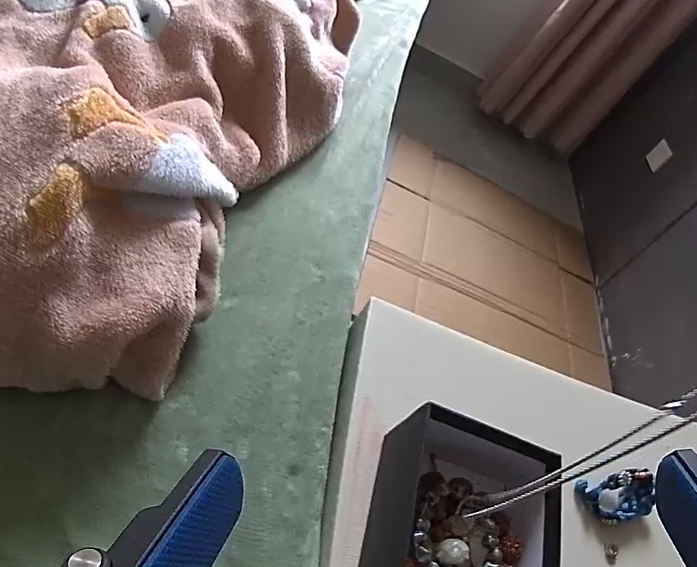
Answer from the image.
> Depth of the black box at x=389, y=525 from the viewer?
Approx. 0.245 metres
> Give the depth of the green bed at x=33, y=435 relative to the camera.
Approx. 0.228 metres
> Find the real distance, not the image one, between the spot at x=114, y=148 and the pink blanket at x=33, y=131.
Approx. 0.054 metres
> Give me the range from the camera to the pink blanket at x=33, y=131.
Approx. 0.232 metres
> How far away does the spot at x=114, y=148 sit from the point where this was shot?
Approx. 0.243 metres
